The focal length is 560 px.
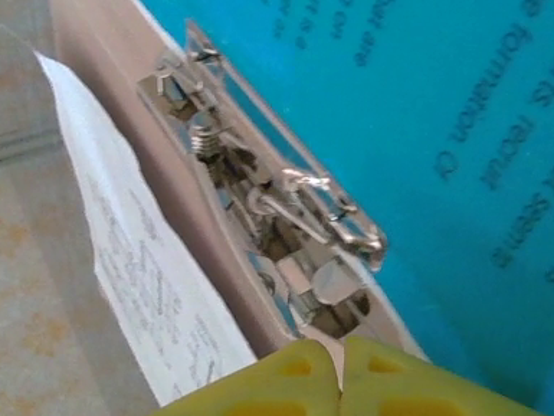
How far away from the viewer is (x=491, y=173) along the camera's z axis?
0.073m

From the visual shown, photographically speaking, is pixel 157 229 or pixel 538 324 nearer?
pixel 538 324

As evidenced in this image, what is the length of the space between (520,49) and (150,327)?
0.269 meters

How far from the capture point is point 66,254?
534 mm

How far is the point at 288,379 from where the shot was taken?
7.8 centimetres

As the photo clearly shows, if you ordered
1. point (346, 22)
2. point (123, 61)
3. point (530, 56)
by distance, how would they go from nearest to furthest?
1. point (530, 56)
2. point (346, 22)
3. point (123, 61)

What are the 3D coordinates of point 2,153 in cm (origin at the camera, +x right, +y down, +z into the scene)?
(-36.5, -7.6, 79.6)

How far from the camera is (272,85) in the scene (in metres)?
0.113

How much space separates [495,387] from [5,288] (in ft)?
2.620

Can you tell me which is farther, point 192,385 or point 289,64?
point 192,385

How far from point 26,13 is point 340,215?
0.268 metres

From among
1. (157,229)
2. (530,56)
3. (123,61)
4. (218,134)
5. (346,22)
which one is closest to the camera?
(530,56)

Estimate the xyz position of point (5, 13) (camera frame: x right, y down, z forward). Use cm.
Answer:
(-17.2, -12.4, 36.9)

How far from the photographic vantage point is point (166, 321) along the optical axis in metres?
0.264

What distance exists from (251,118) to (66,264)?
18.98 inches

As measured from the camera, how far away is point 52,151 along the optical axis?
15.63 inches

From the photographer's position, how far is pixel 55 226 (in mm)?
538

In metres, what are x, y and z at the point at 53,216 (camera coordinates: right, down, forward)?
(-0.194, 0.006, 0.523)

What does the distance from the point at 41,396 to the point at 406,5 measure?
78.6cm

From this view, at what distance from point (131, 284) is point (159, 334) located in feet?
0.103

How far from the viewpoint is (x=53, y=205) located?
1.617 feet

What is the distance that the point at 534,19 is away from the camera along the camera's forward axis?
0.058 m

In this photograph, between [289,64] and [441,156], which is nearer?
[441,156]
